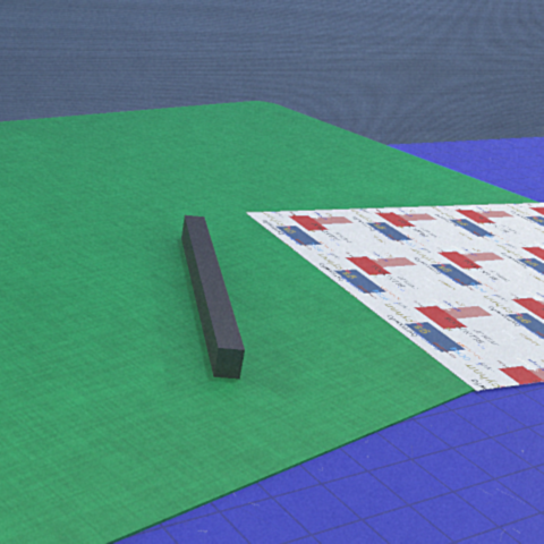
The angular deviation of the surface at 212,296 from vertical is 89 deg.
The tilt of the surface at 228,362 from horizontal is 90 deg.
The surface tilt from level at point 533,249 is 0 deg.
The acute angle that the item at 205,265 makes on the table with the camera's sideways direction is 80 deg.
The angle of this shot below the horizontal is 22 deg.
